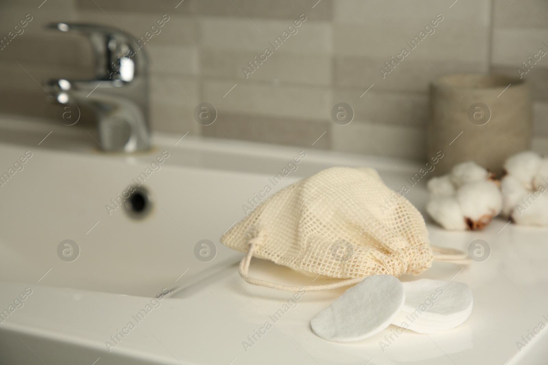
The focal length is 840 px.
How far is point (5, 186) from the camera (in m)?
0.794
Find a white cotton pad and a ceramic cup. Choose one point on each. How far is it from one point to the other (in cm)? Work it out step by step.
White cotton pad: at (361, 310), depth ~ 49.1 cm
Ceramic cup: at (479, 120), depth ~ 63.9 cm
Offset in the image plane ~ 16.0 cm
Depth offset = 63.9 - 49.1 = 14.8 cm
Distance = sqrt(offset in the image plane**2 + depth offset**2) = sqrt(16.0**2 + 14.8**2) = 21.8 cm
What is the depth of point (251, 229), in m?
0.560
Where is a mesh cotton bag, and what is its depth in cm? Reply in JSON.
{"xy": [335, 230], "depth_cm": 54.4}
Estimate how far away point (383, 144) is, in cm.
73.9
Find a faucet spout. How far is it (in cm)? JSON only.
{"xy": [111, 87], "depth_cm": 76.3}
